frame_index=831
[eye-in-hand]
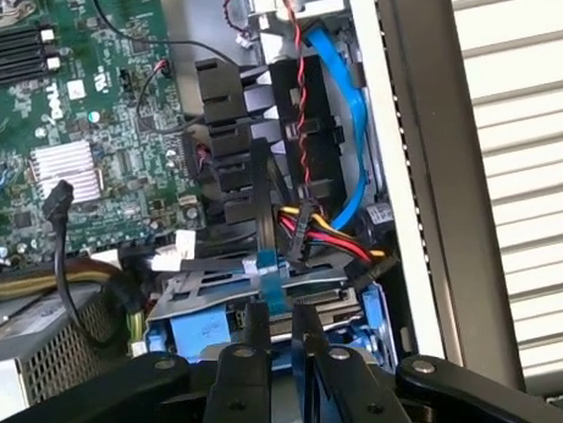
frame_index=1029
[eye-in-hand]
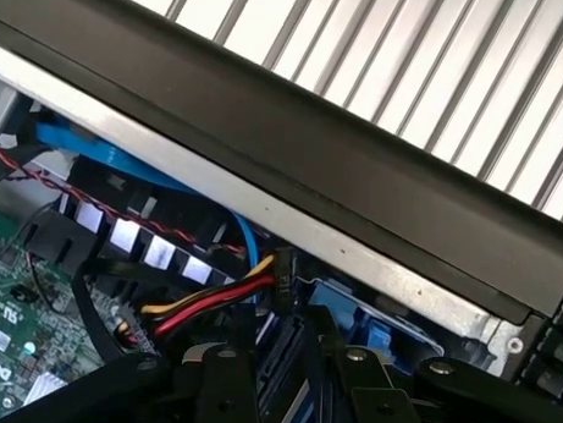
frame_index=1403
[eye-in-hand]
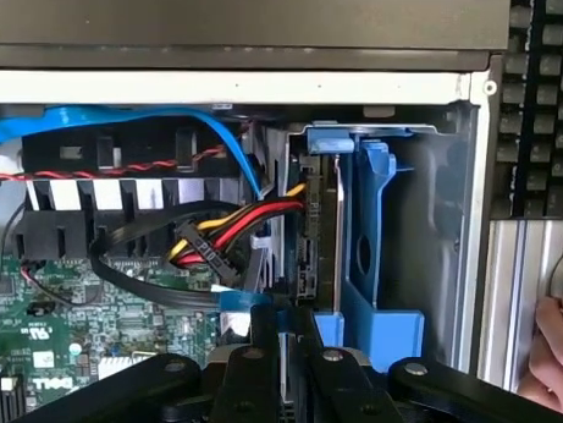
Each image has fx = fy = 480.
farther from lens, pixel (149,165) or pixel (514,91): pixel (514,91)
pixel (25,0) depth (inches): 6
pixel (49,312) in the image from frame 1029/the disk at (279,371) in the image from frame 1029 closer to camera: disk at (279,371) in the image from frame 1029
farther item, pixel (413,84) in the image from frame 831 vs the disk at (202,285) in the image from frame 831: disk at (202,285) in the image from frame 831
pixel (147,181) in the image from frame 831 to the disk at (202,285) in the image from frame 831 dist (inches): 5
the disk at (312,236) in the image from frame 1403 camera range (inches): 8
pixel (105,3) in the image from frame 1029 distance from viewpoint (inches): 6
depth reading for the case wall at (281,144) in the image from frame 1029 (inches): 6
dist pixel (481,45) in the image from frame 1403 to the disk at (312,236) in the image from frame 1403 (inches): 4
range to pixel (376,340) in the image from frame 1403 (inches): 8
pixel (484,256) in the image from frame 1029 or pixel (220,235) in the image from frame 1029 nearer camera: pixel (484,256) in the image from frame 1029
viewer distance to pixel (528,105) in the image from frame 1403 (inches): 13
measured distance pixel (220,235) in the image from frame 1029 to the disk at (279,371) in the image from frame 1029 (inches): 3
